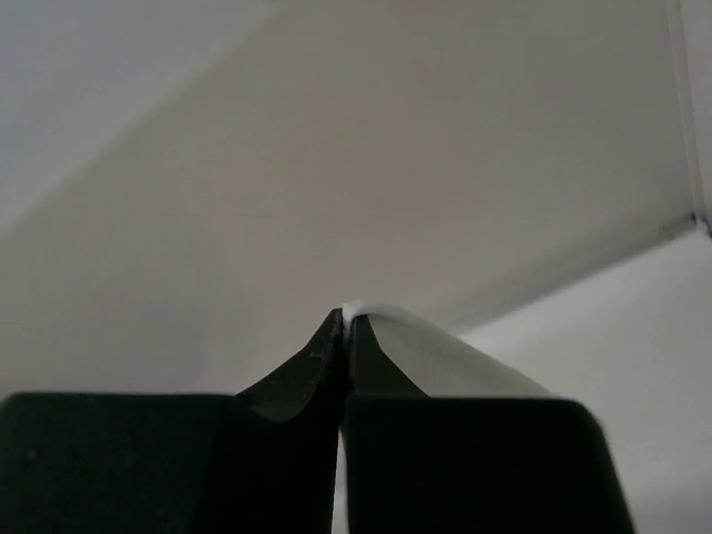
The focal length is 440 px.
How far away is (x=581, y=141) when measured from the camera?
56.0cm

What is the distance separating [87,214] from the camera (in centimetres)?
56.4

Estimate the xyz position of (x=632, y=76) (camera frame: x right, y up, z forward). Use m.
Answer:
(0.314, 0.221, 0.508)

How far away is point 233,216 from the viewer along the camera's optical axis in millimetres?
586

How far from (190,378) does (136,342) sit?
0.134 meters

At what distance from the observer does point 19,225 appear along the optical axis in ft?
1.865

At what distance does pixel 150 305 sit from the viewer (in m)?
0.682

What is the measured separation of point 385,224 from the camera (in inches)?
24.43

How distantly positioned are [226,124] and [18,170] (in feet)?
0.943

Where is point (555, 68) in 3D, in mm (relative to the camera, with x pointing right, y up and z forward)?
(216, 223, 493)

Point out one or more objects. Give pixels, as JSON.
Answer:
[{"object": "cream cloth", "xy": [445, 356]}]

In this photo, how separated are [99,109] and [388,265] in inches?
16.83

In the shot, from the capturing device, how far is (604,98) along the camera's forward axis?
1.716 ft

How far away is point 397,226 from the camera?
2.049 feet

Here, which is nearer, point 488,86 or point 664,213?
point 488,86

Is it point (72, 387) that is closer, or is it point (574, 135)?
point (574, 135)

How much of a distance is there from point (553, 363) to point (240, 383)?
568 millimetres

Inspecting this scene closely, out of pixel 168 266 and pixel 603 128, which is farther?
pixel 168 266
